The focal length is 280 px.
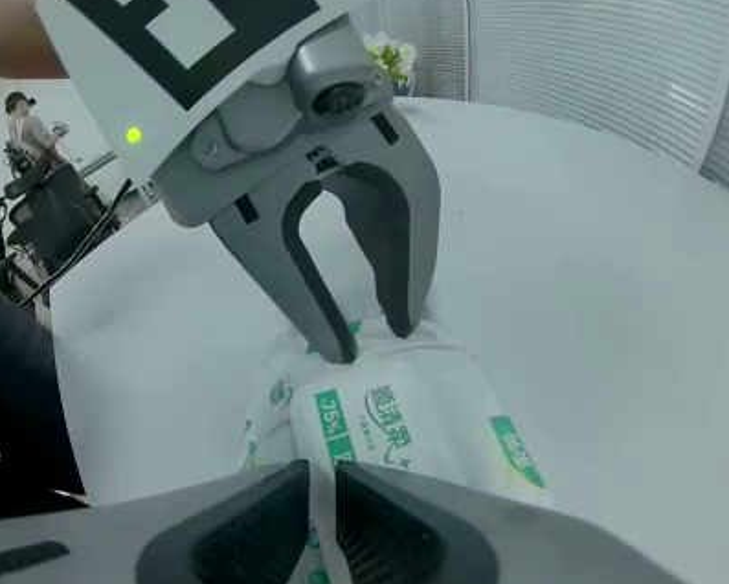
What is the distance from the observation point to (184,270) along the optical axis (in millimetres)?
277

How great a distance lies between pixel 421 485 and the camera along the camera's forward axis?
78 mm

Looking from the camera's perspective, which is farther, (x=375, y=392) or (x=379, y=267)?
(x=379, y=267)

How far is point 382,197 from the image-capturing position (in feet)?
0.47

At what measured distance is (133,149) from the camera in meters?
0.07

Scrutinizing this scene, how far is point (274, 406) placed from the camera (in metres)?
0.13

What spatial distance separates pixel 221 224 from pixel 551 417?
0.672 ft

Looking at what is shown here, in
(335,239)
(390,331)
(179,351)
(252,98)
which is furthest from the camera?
(335,239)

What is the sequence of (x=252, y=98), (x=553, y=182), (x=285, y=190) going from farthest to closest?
(x=553, y=182), (x=285, y=190), (x=252, y=98)

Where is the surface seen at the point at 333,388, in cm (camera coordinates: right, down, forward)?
(-1.5, 4.7, 12.8)

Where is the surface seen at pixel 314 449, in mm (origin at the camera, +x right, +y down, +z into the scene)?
(-22, 75, 117)

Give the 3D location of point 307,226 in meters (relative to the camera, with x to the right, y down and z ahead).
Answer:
(-0.063, -0.075, 0.311)

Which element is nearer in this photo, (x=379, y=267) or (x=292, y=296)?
(x=292, y=296)

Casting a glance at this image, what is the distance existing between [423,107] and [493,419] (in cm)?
79.0

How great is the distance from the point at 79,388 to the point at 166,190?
0.25m

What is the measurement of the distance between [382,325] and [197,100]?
0.14m

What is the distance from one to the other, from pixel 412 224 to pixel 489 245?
0.504 ft

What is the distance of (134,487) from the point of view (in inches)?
4.72

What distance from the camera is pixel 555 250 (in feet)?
0.81

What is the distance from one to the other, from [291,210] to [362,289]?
0.399 feet

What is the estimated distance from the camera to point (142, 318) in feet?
0.76

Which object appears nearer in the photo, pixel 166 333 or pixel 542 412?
pixel 542 412

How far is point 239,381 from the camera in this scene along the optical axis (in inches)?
6.90
